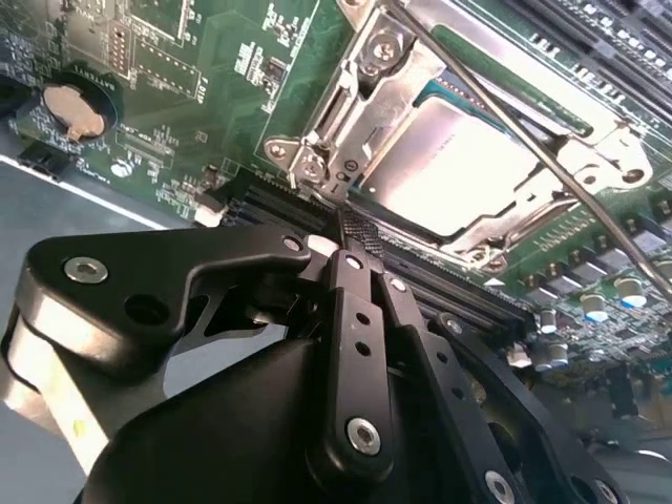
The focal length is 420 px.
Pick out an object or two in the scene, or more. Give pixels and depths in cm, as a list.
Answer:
- coin battery (74, 110): 13.8 cm
- cpu cover (357, 95): 11.3 cm
- green board (211, 63): 12.1 cm

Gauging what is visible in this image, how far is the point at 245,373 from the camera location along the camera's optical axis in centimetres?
7.2

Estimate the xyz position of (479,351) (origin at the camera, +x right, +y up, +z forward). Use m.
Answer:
(0.039, -0.027, 0.113)

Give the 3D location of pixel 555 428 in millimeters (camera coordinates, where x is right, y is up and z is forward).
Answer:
(50, -40, 93)

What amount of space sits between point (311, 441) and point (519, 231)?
11.0cm

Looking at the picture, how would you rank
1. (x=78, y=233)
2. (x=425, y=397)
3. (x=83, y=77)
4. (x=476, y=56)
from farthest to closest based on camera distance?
1. (x=78, y=233)
2. (x=83, y=77)
3. (x=476, y=56)
4. (x=425, y=397)

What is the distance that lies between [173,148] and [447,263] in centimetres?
11.4

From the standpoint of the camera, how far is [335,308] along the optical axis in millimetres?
93

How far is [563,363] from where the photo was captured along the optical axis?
0.197 m

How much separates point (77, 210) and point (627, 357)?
0.254m

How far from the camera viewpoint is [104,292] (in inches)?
2.68

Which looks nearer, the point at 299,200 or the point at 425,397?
the point at 425,397

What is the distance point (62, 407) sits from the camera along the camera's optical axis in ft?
0.213

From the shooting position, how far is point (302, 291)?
113mm

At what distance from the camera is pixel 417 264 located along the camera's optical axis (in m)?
0.172

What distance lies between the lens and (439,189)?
130 millimetres

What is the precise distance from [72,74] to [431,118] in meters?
0.116

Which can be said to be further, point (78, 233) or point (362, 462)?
point (78, 233)
